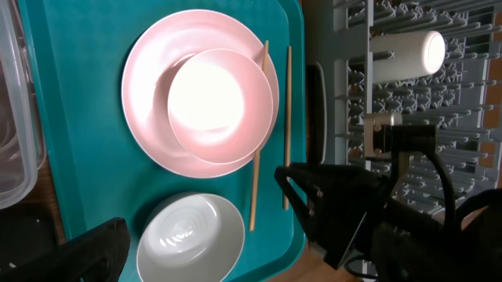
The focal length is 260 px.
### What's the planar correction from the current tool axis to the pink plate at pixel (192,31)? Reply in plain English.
You'd move 65 mm to the left and 58 mm up.

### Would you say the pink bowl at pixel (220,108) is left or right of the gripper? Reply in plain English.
Left, no doubt.

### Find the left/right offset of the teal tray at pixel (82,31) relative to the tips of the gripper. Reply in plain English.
My estimate is 158 mm to the left.

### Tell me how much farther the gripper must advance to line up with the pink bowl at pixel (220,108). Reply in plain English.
Close to 226 mm.

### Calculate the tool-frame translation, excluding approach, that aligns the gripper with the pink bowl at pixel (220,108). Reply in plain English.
The in-plane displacement from the gripper axis to the pink bowl at pixel (220,108) amounts to 38 mm to the left and 29 mm down.

